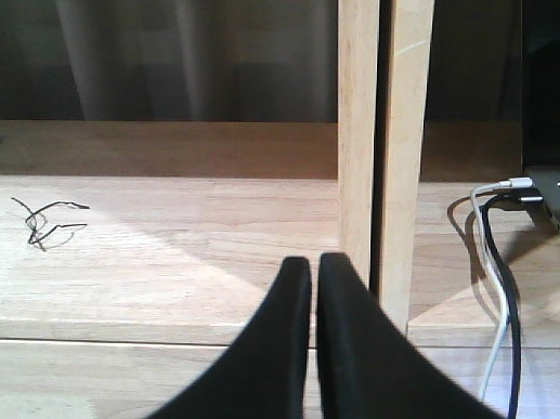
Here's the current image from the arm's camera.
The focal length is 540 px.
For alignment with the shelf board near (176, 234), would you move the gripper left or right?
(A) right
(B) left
B
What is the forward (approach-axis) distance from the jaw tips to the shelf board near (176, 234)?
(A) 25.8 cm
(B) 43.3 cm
A
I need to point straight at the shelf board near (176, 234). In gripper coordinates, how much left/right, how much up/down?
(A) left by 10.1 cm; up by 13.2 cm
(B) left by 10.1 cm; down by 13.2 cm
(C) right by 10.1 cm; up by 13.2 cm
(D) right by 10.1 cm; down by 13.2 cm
B
